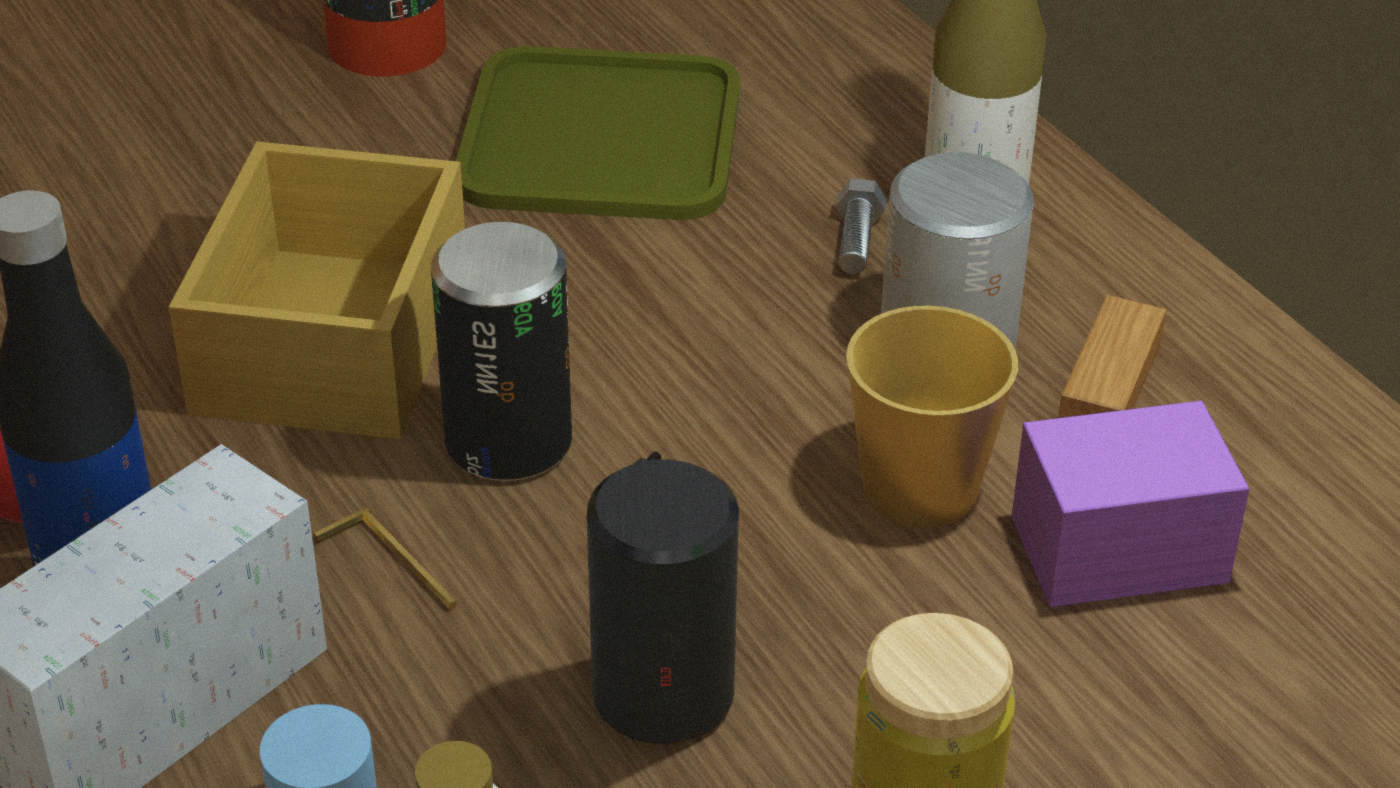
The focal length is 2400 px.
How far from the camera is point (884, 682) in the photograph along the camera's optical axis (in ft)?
3.174

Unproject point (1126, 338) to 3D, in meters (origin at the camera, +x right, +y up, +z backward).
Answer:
(0.228, 0.030, -1.283)

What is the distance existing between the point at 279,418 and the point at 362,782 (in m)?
0.280

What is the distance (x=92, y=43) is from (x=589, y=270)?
1.324ft

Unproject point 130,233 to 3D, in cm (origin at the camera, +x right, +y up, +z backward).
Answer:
(-32.9, 9.3, -138.9)

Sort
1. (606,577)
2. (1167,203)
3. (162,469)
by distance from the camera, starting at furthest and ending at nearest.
(1167,203), (162,469), (606,577)

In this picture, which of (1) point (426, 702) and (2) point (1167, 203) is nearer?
(1) point (426, 702)

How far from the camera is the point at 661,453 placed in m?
1.247

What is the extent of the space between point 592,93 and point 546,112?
35 millimetres

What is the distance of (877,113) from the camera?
148.9 centimetres

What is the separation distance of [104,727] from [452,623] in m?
0.185

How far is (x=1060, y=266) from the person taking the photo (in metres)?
1.372

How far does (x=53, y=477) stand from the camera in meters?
1.073

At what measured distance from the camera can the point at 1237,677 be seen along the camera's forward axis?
3.709 feet

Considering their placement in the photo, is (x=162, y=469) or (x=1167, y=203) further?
(x=1167, y=203)

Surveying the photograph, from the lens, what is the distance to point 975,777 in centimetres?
97.9

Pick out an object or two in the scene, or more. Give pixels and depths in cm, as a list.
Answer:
- box (1128, 503): 112.8 cm

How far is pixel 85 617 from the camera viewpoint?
1019 mm
